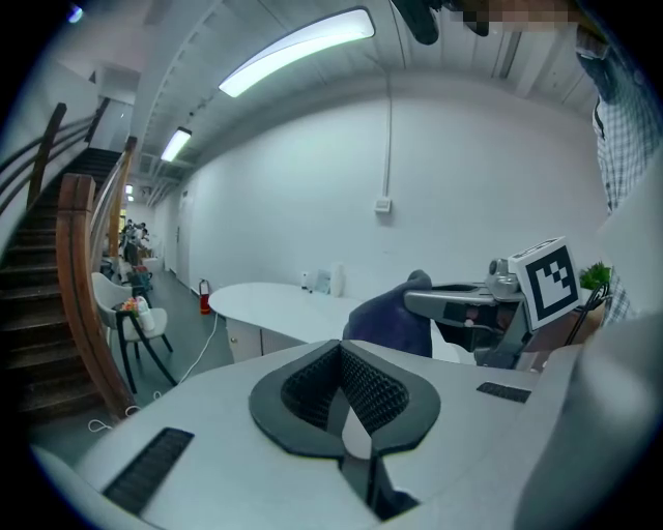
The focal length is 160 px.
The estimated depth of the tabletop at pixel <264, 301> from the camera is 29.7 inches.
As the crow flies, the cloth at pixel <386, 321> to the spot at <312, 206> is 40.7 inches.
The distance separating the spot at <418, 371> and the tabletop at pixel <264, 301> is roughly 31.9 inches.
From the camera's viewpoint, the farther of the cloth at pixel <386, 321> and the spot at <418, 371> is the cloth at pixel <386, 321>.
